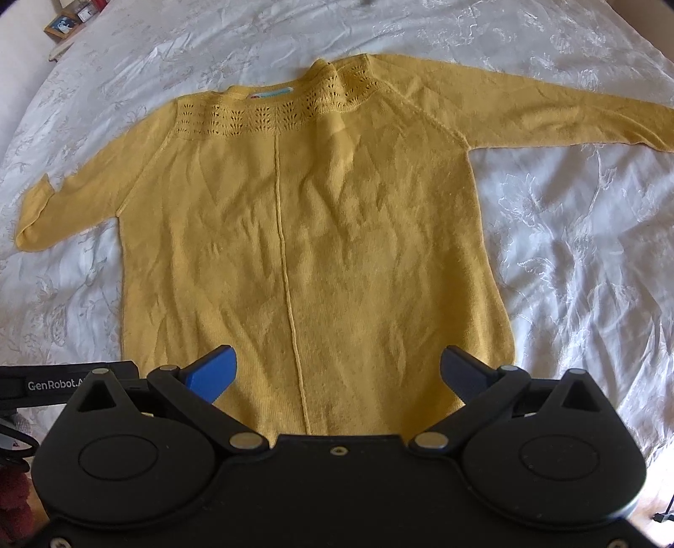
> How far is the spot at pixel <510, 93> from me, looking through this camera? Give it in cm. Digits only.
30.3
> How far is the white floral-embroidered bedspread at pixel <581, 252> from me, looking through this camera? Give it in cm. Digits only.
24.7
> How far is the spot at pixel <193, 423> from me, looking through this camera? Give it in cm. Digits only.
6.1
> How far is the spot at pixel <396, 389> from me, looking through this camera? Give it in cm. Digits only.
23.7
